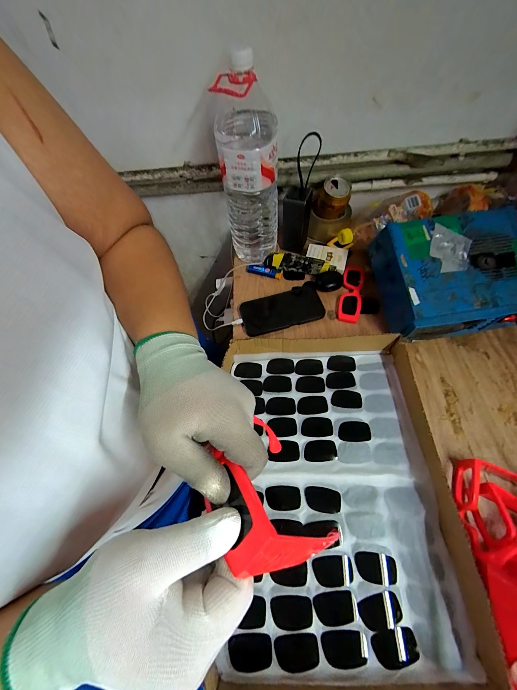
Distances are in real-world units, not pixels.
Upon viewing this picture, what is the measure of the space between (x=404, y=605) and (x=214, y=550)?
1.024ft

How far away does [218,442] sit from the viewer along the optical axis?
0.18 meters

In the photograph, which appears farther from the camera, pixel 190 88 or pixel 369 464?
pixel 190 88

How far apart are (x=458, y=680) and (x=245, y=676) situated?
0.23m

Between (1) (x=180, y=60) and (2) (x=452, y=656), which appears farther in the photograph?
(1) (x=180, y=60)

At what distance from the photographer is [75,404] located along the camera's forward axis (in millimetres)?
206

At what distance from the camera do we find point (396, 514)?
0.35 meters

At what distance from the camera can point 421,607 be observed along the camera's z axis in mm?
304

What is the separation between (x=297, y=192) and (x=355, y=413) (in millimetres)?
436

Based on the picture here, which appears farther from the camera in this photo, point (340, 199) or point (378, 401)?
point (340, 199)

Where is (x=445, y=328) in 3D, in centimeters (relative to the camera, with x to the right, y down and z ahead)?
(33.6, -2.9, 45.9)

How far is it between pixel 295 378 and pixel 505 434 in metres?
0.34

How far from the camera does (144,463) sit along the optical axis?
259mm

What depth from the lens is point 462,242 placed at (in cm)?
43.9

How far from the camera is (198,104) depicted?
0.45 m

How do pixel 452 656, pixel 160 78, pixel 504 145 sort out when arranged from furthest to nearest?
pixel 504 145 > pixel 160 78 > pixel 452 656

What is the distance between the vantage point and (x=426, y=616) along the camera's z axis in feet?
0.98

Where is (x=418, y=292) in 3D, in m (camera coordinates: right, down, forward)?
(0.261, -0.085, 0.416)

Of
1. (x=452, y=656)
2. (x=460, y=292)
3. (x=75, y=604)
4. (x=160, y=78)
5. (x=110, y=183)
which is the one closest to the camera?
(x=75, y=604)

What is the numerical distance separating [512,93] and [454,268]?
0.44 meters

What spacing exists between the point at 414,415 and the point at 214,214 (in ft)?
2.08

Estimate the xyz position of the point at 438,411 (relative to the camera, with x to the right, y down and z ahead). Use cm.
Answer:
(30.0, 11.1, 42.5)

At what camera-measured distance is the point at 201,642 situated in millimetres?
133
